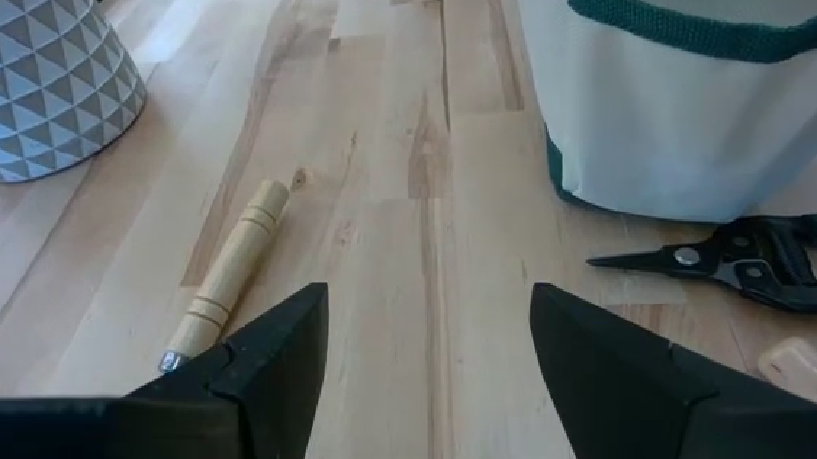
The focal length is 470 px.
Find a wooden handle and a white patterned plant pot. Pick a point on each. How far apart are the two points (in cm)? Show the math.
Wooden handle: at (205, 318), depth ≈ 19.2 cm
White patterned plant pot: at (34, 92), depth ≈ 26.7 cm
Difference across the image ≈ 17.1 cm
Depth difference = 26.7 − 19.2 = 7.5 cm
Total distance = √(difference across the image² + depth difference²) = √(17.1² + 7.5²) = 18.7 cm
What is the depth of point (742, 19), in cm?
12.7
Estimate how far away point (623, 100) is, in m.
0.155
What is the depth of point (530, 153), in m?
0.246
